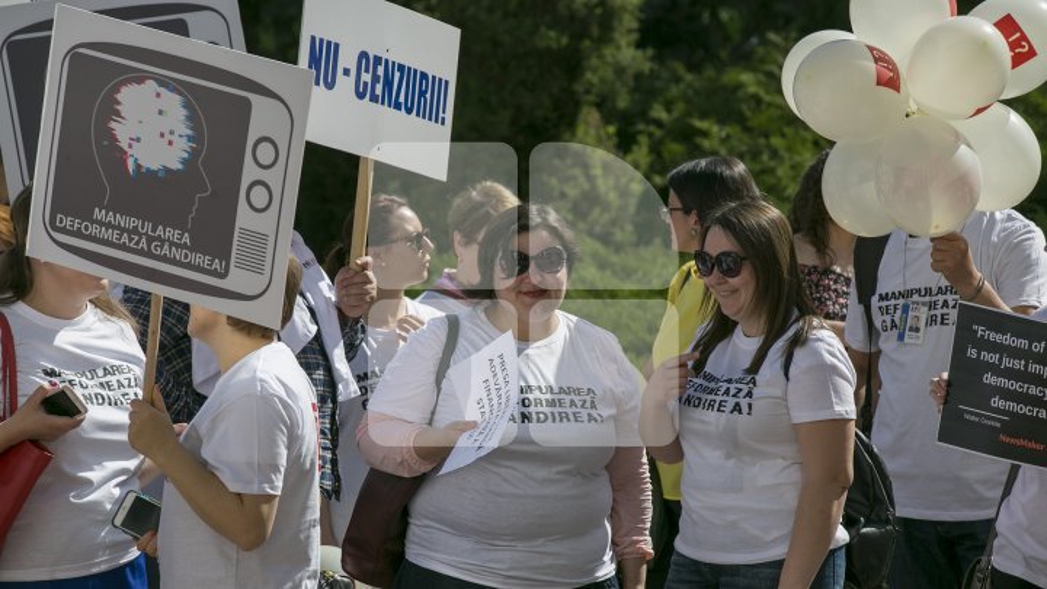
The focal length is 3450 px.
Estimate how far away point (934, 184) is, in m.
8.953
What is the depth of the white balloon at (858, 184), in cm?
949.2
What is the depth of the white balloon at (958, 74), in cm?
875.8
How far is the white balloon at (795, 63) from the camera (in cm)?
981.2
